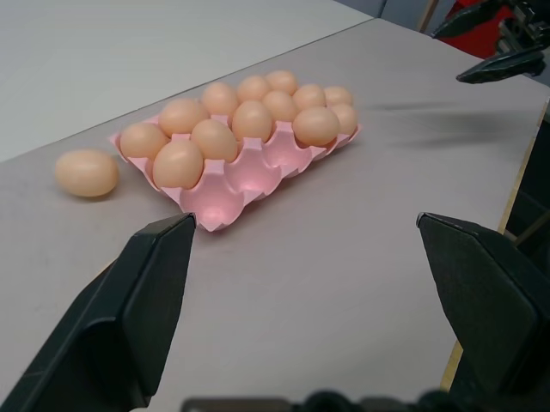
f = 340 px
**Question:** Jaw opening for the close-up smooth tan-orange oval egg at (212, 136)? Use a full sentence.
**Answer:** A grasp on the close-up smooth tan-orange oval egg at (212, 136) requires a jaw opening of about 0.042 m.

